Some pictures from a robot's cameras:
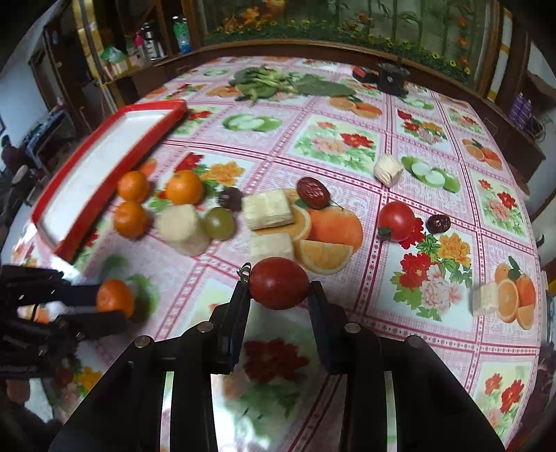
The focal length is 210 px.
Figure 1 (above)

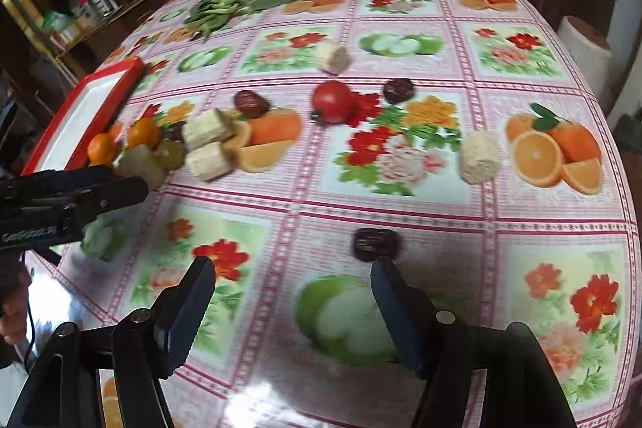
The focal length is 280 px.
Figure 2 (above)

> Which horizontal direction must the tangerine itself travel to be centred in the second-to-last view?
Right.
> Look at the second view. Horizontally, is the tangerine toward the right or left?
Left.
